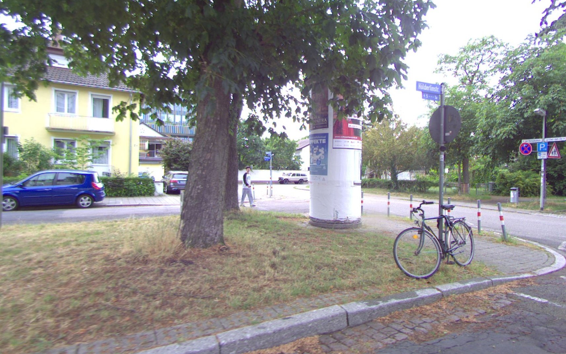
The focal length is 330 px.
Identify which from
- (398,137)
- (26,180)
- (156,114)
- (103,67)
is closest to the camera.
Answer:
(103,67)

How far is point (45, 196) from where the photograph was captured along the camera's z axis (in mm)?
14009

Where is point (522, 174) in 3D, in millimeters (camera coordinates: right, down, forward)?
(18307, -205, 24598)

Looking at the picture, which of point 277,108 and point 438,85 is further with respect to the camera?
point 277,108

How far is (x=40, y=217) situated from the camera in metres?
8.48

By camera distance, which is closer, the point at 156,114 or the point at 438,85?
the point at 438,85

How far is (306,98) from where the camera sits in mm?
7089

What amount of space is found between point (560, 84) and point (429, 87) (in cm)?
1625

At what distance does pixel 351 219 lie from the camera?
8.39 m

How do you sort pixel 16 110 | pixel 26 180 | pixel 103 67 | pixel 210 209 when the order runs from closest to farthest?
pixel 210 209
pixel 103 67
pixel 26 180
pixel 16 110

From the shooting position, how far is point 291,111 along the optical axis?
7.42m

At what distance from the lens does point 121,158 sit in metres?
22.5

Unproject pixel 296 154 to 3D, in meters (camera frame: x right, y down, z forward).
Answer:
(2.48, -3.75, 57.47)

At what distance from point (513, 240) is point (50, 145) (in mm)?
22610

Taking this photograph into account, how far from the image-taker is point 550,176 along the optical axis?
25.1 meters

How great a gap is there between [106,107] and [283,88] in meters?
19.3

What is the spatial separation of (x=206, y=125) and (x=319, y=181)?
13.0ft

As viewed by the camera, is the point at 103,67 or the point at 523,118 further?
the point at 523,118

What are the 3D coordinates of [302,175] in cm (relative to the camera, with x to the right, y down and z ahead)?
(318, -21, 5326)

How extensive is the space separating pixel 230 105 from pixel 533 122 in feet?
58.8

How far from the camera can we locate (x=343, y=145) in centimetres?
824

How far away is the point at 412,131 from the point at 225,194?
70.0ft

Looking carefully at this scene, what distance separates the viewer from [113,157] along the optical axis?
22.2 m
